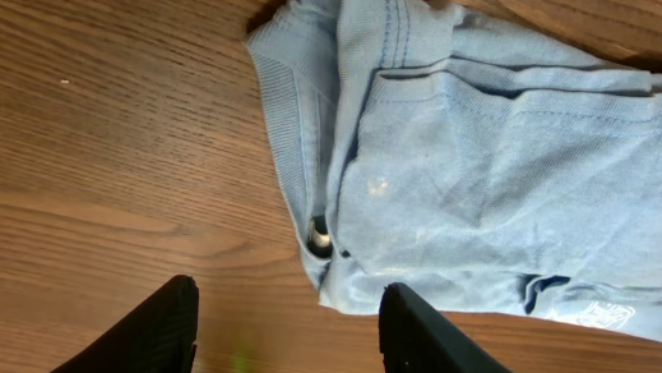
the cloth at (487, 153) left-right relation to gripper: Right.
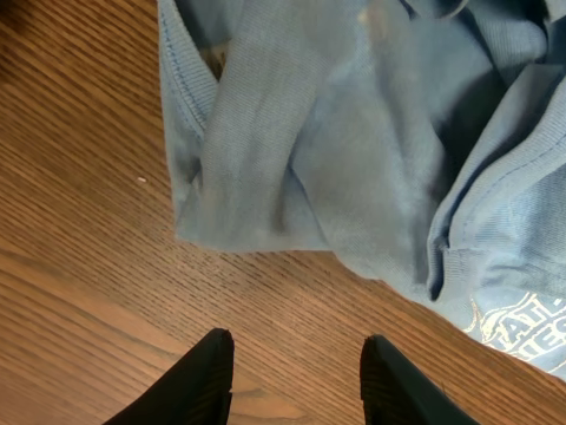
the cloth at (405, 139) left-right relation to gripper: Right.
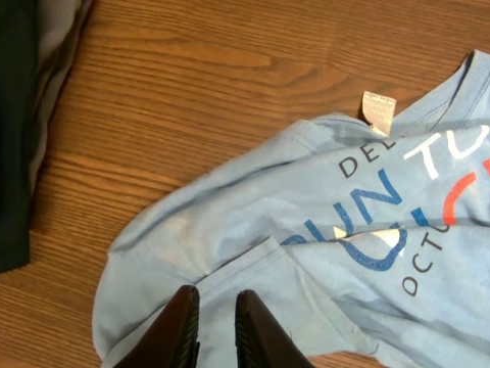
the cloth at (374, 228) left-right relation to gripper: Right.
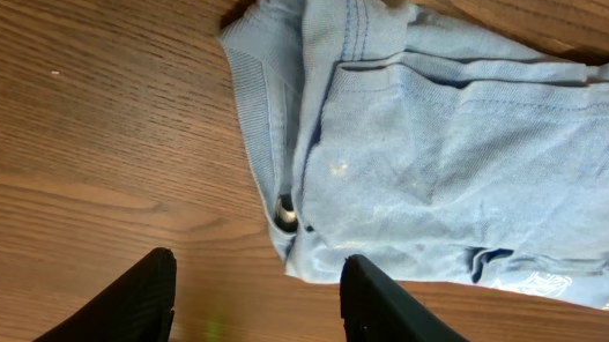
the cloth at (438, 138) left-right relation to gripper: Right.
